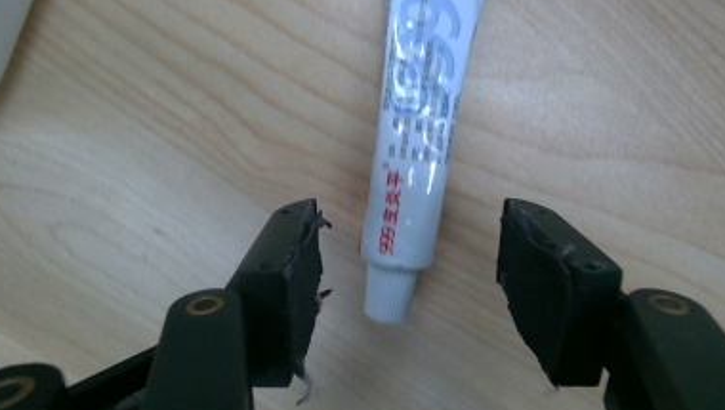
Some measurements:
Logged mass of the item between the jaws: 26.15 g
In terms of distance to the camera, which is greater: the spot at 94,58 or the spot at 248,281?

spot at 94,58

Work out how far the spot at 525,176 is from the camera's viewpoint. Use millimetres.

123

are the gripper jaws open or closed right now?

open

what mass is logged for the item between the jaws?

26.15 g

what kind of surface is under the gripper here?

light wood-grain surface

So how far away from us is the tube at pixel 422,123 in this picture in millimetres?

105

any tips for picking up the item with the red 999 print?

Close the jaws gently on its sides so you don't squeeze the contents out.

